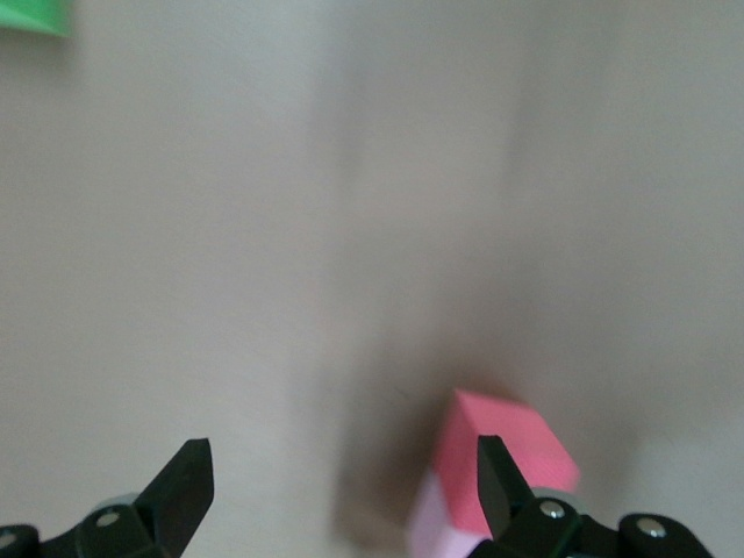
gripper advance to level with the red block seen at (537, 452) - 87 mm
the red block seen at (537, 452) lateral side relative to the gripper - Right
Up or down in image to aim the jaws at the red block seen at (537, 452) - Down
